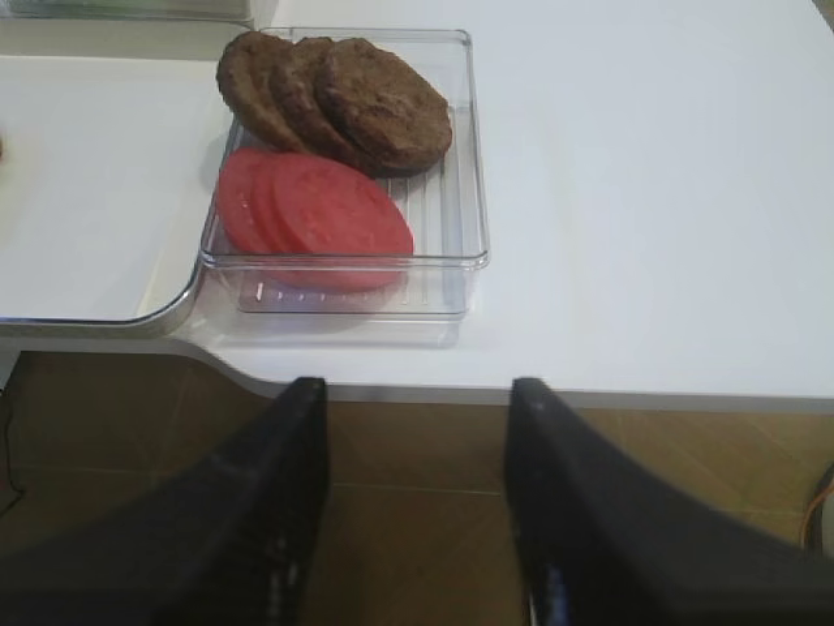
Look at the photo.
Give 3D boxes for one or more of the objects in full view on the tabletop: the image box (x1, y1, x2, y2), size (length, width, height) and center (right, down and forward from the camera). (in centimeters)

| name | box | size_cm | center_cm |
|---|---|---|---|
| clear plastic container | [201, 29, 489, 320] | [19.7, 13.6, 4.7] | [-2.9, -8.8, 36.4] |

